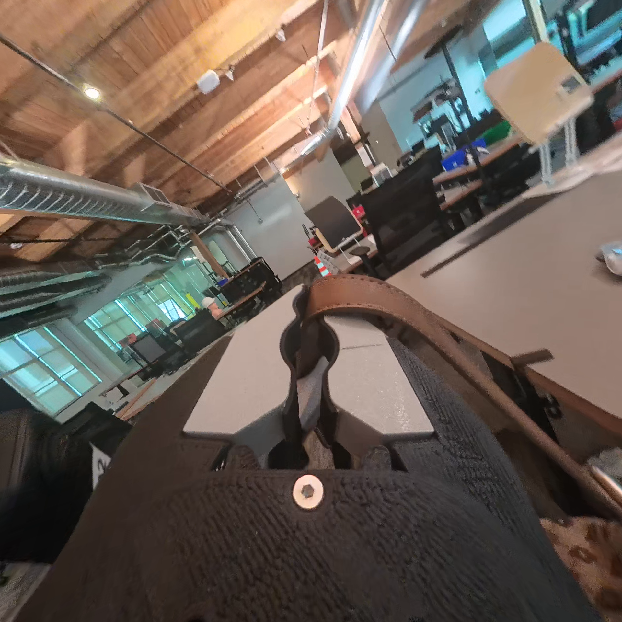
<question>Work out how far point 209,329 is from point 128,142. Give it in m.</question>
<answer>About 2.50 meters</answer>
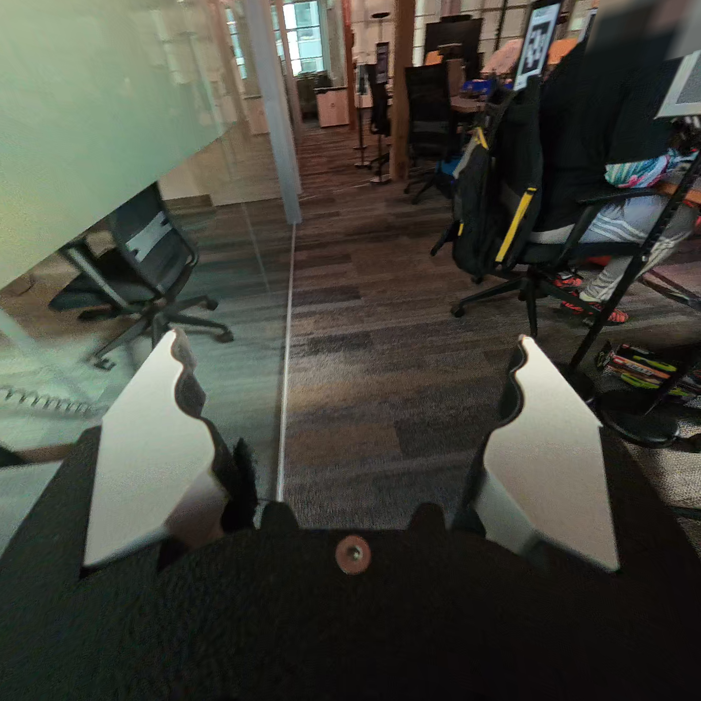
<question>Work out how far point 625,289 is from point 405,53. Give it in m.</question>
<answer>About 3.44 meters</answer>
